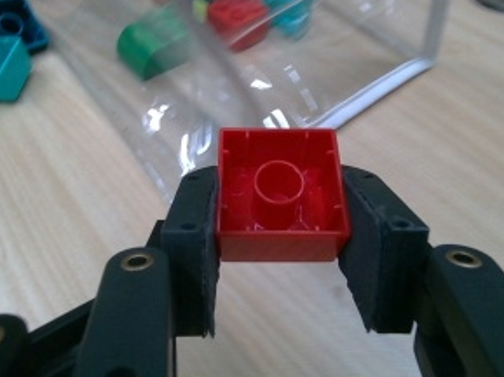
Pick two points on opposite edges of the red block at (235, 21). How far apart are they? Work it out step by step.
True size: about 3.5 cm
Edges: (220, 34), (260, 2)
Apparent size = sqrt((260 - 220)^2 + (34 - 2)^2) = 51 px
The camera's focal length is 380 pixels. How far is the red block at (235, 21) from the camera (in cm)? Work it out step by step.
Depth = focal length * true size / apparent size = 380 * 3.5 / 51 = 26.1 cm
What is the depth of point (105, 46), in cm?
25.2
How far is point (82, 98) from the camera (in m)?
0.22
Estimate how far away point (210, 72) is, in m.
0.24
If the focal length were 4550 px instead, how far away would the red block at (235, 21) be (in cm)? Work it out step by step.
Depth = focal length * true size / apparent size = 4550 * 3.5 / 51 = 312.3 cm
